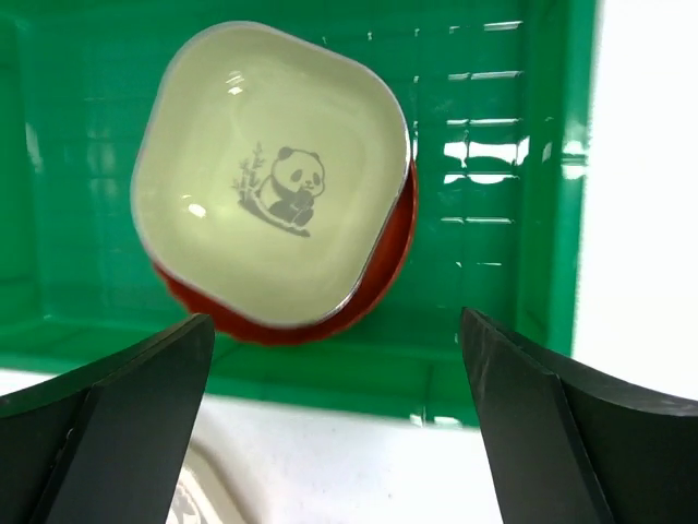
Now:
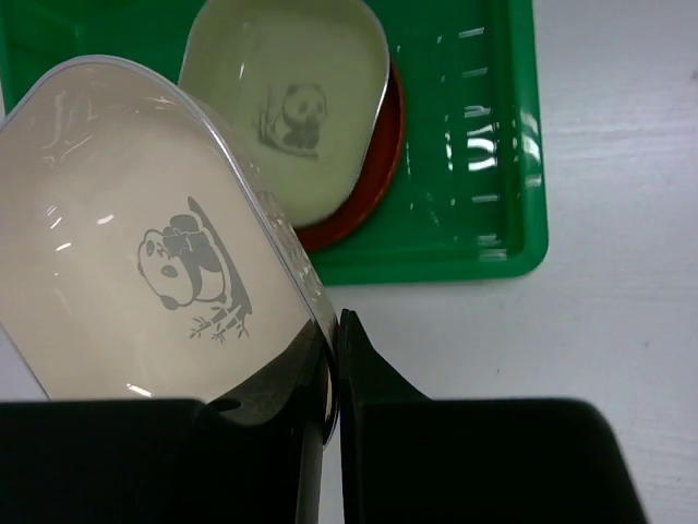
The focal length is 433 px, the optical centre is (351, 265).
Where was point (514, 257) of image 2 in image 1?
hidden
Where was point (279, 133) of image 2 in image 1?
[265, 200]
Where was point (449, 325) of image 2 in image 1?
hidden
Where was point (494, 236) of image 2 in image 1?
hidden
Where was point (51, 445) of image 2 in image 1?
on the gripper
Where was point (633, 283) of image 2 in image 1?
hidden
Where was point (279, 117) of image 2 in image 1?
[267, 181]
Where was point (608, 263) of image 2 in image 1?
hidden
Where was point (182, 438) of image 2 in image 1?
on the gripper
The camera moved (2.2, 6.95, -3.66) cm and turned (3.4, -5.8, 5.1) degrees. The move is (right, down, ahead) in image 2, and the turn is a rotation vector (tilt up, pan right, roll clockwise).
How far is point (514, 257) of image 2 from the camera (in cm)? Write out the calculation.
Same point in image 1: hidden, so can't triangulate
Estimated depth ≈ 22.1 cm
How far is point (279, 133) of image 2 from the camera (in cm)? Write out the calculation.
Same point in image 1: (265, 200)
Lens distortion: small
Without the rotation = (265, 200) rotated by (-3.4, 5.8, -5.1) degrees = (306, 233)
Disparity in y = 233 - 133 = 100 px
Pixels from centre = 233 - 265 = -32 px
Depth = (focal length · move down - pixels from centre · move ahead) / disparity = (433 · 6.95 - (-32) · (-3.66)) / 100 = (3009.35 - 117.12) / 100 = 2892.23 / 100 = 28.9 cm
